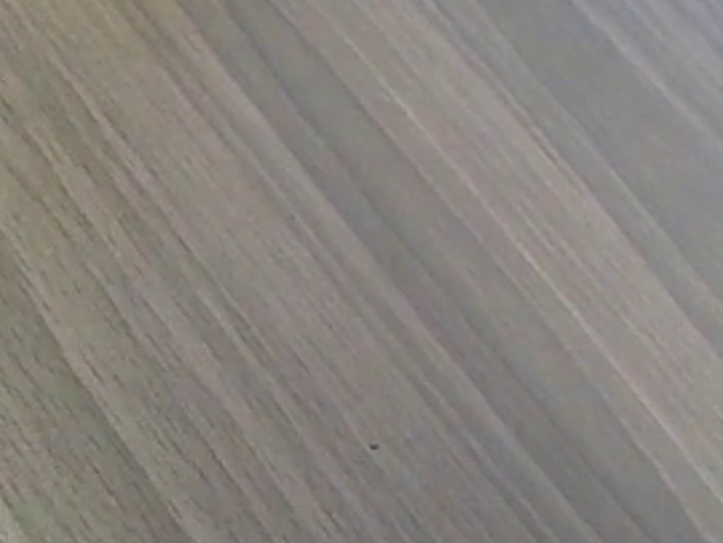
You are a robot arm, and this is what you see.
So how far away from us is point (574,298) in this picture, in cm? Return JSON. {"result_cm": 19}
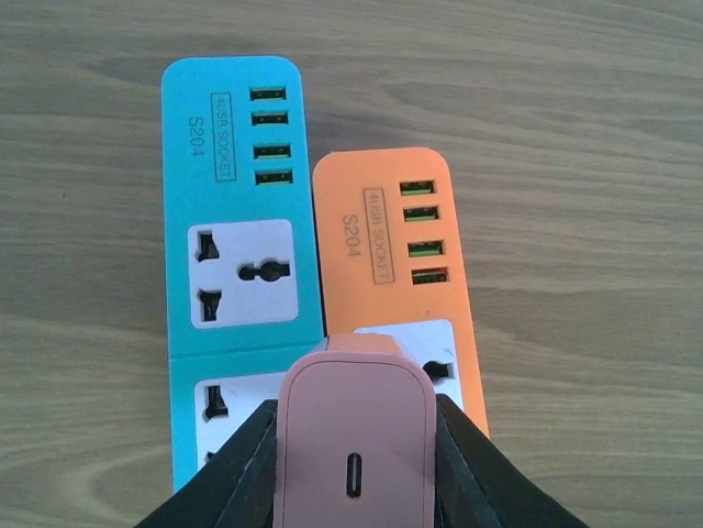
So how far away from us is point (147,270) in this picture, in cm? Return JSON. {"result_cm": 17}
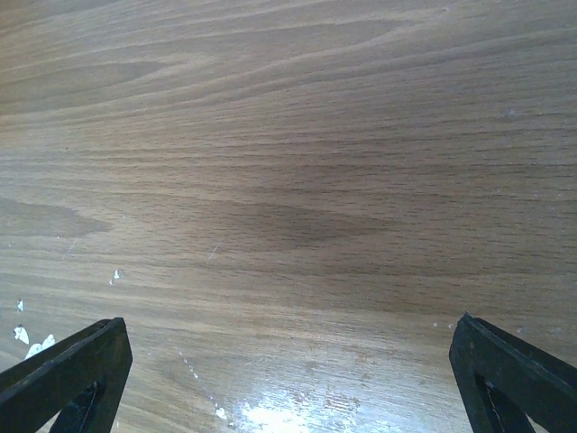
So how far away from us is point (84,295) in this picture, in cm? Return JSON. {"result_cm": 18}
